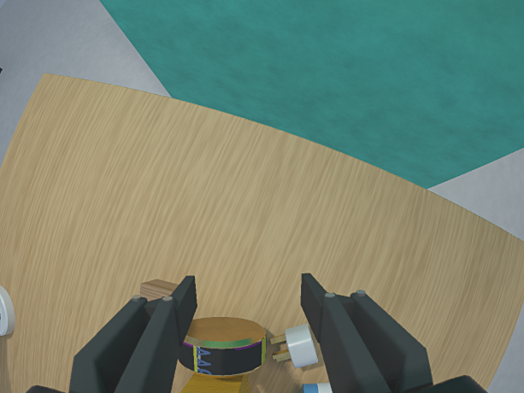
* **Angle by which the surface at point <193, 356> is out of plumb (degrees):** 68 degrees
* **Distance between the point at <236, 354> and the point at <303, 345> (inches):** 2.7 inches
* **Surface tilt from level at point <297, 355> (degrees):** 1 degree
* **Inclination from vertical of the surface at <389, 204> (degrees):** 90 degrees
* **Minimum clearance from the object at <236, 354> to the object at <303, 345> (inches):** 0.3 inches
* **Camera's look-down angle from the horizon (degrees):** 80 degrees
